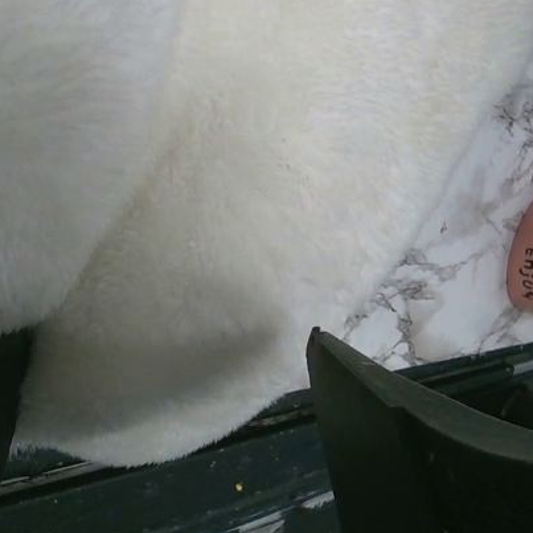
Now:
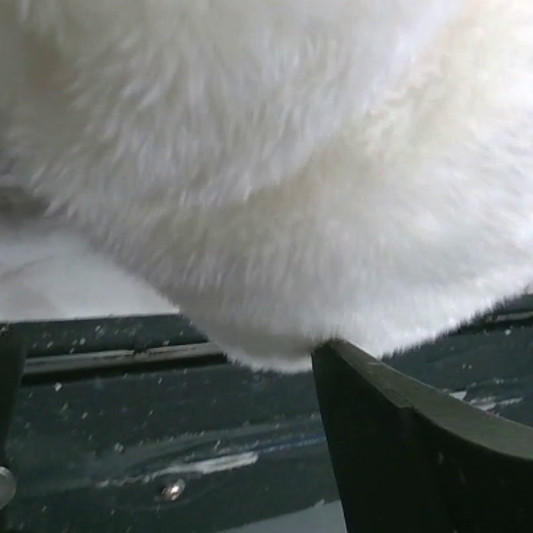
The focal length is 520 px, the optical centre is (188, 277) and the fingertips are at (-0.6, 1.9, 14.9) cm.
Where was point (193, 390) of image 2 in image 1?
[89, 506]
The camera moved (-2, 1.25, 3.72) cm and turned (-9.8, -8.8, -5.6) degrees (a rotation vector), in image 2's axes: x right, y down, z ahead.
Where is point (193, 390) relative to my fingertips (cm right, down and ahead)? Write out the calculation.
Same point in image 1: (89, 506)
Lens distortion: small
Corrected for the turn = (89, 506) rotated by (9.8, 8.8, 5.6) degrees = (157, 397)
Shift in x = 157 − 193 = -36 px
Pixels from centre = 157 − 188 = -31 px
Depth = (focal length × move right − pixels from centre × move ahead) ÷ shift = (520 × (-2) − (-31) × 3.72) ÷ (-36) = (-1040 − (-115.32)) ÷ (-36) = -924.68 ÷ (-36) = 25.7 cm
Right of the camera = (x − centre x) × depth ÷ focal length = (193 − 188) × 25.7 ÷ 520 = 0.2 cm
Down from the camera = (y − centre y) × depth ÷ focal length = (390 − 277) × 25.7 ÷ 520 = 5.6 cm
From the fingertips = (right, down, depth) − fingertips = (0.2, 5.6, 25.7) − (-0.6, 1.9, 14.9) = (0.8, 3.7, 10.8) cm
Is that point where the fingertips would close? no
